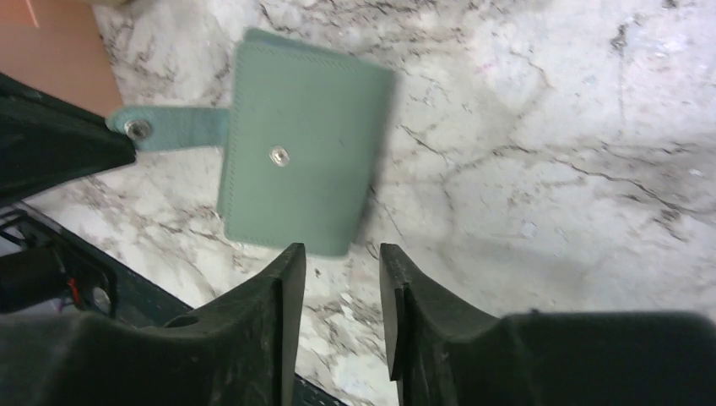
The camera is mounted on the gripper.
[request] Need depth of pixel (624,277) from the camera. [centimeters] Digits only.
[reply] 15.7
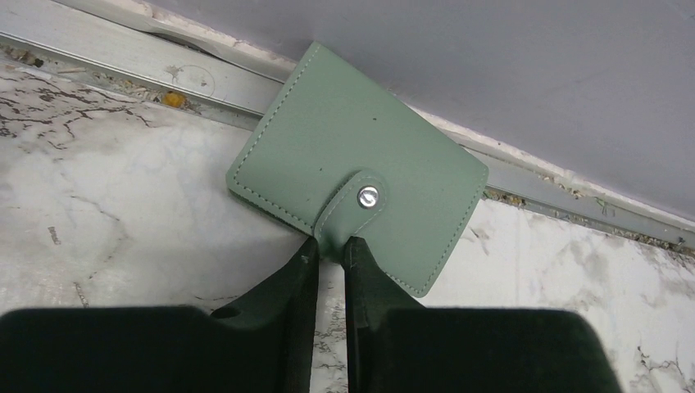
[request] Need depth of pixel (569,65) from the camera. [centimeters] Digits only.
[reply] 14.3
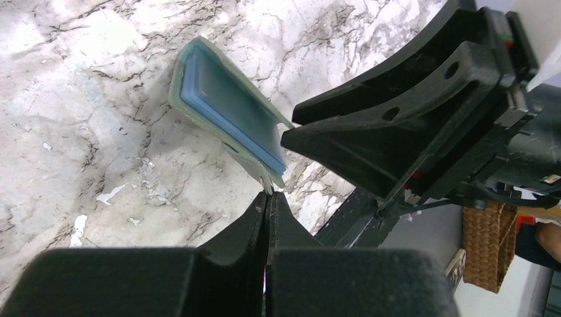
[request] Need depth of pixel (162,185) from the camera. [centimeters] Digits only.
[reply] 21.0
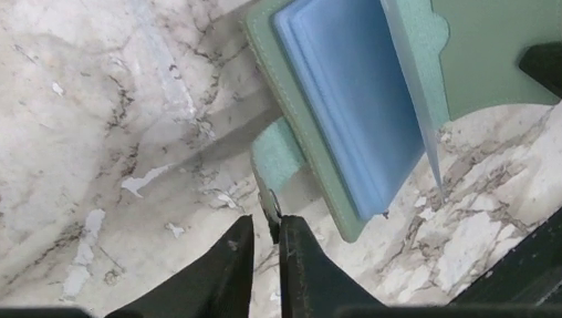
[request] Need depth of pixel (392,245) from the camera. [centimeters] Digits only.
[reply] 26.3
